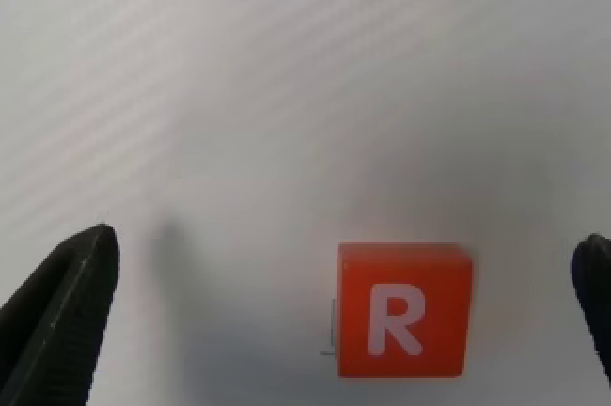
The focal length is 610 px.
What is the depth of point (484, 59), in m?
0.136
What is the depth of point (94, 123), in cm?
14.0
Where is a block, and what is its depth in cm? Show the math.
Location: (403, 322)
Edge pixels: (337, 308), (468, 313)
Size in the image = √((468 − 337)² + (313 − 308)²) = 131 px
Physical size ≈ 3.0 cm
Distance = focal length × physical size / size in the image = 610 × 3.0 / 131 = 14.0 cm
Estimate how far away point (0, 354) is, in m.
0.092
